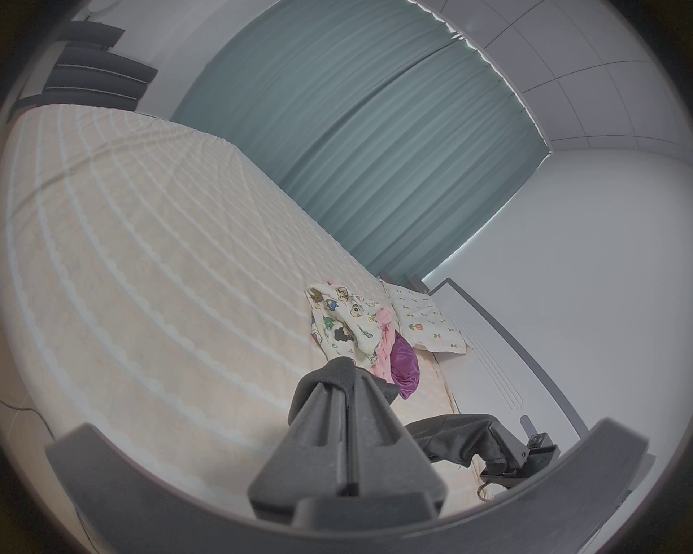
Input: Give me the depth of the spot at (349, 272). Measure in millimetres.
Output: 1039 mm
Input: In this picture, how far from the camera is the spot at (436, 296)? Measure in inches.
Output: 57.1 in
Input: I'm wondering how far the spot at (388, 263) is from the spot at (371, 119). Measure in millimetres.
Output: 1338 mm
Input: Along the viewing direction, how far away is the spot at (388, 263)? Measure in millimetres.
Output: 1825 mm
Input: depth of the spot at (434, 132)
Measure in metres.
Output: 1.305 m
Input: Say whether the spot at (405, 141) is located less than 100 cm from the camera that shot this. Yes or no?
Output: no
